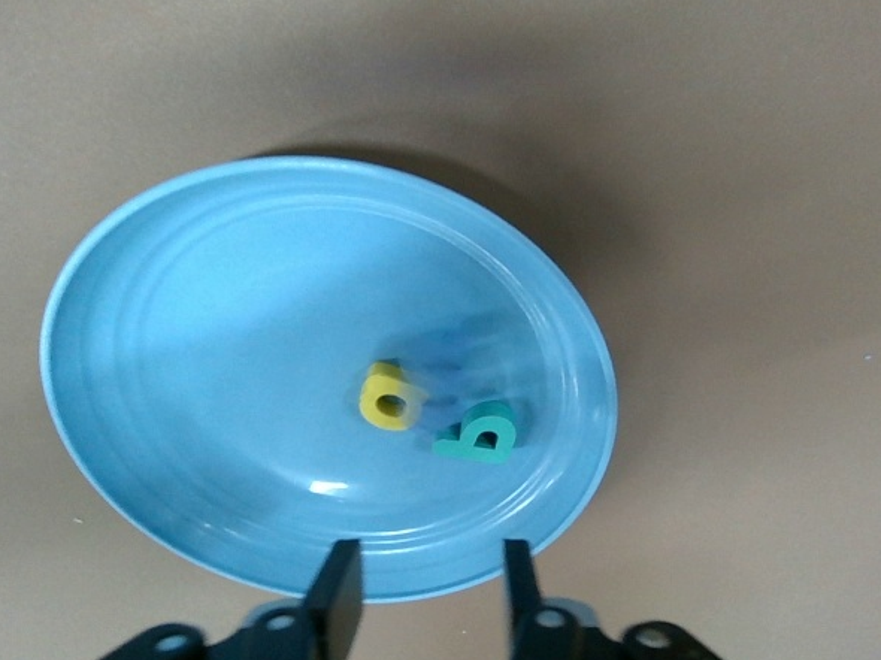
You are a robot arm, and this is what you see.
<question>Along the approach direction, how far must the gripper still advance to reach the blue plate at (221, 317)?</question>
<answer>45 millimetres.</answer>
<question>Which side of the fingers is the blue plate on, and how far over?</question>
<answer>Left by 76 millimetres.</answer>
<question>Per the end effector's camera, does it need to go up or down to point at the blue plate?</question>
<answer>Up.</answer>
